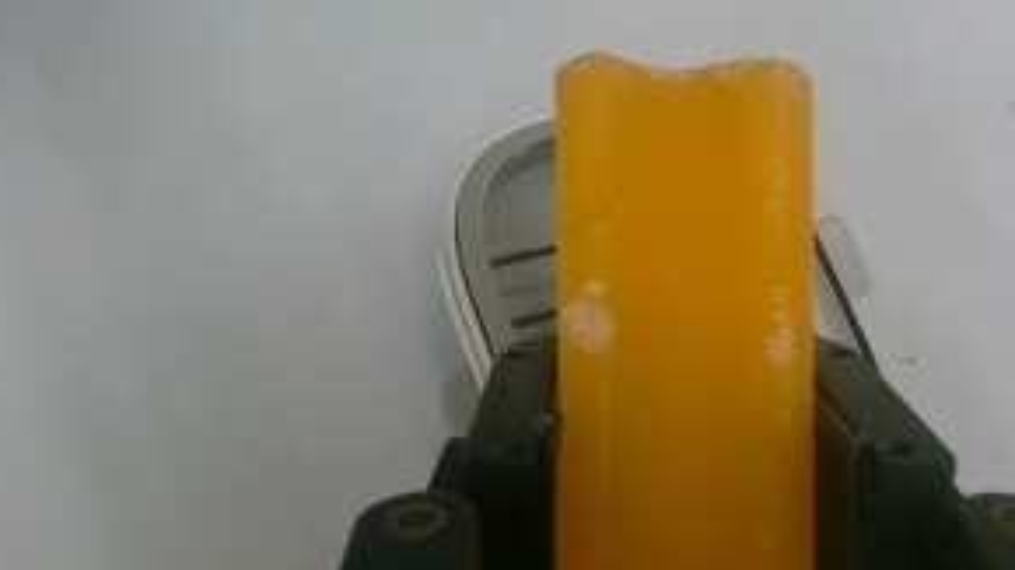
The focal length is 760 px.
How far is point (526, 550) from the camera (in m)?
0.078
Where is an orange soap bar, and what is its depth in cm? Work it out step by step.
Position in the image: (684, 145)
Opposite edges: (565, 414), (810, 414)
Apparent span = 810 - 565 = 245 px
Real span ≈ 2.7 cm
Depth = focal length * real span / apparent span = 760 * 2.7 / 245 = 8.4 cm
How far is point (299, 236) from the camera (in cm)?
22.9
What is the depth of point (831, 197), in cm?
24.5
